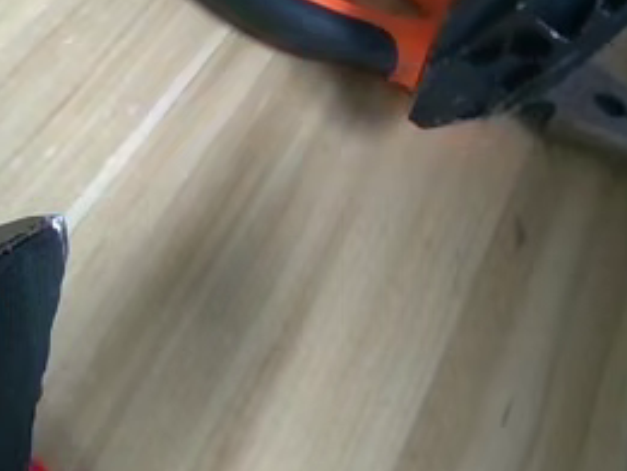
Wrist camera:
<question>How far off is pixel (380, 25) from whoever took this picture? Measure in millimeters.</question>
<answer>224</answer>
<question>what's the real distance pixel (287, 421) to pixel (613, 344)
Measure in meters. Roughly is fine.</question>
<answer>0.08</answer>
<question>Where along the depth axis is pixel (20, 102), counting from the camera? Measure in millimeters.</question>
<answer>211</answer>
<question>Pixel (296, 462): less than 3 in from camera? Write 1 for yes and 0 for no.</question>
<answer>0</answer>
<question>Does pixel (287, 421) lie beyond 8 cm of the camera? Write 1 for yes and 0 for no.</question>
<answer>1</answer>
